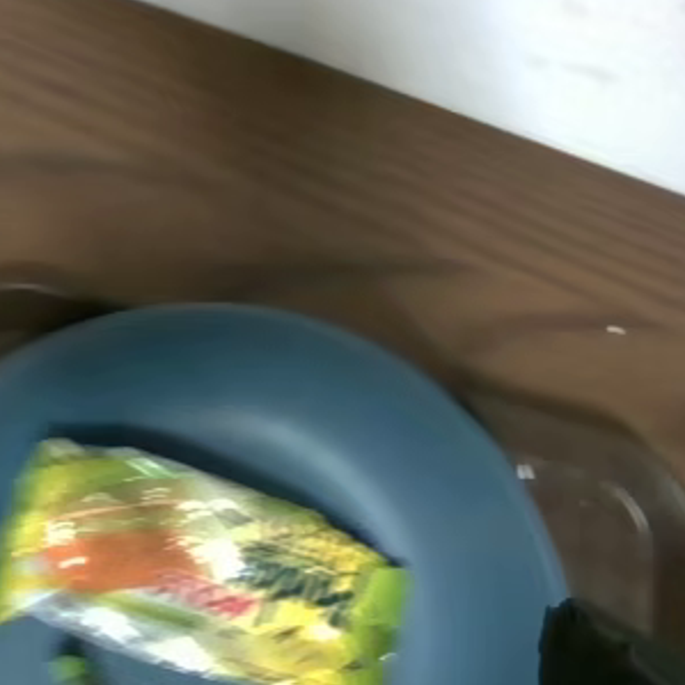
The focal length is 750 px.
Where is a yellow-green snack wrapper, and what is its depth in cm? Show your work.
Location: (198, 573)
Endpoints: (5, 522), (396, 620)
Apparent size = sqrt((396 - 5)**2 + (620 - 522)**2) = 403 px
Real size ~ 12.2 cm
Distance from the camera = focal length * real size / apparent size = 750 * 12.2 / 403 = 22.7 cm
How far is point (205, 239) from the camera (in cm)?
26.7
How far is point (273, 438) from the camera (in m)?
0.24
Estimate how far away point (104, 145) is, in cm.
26.6
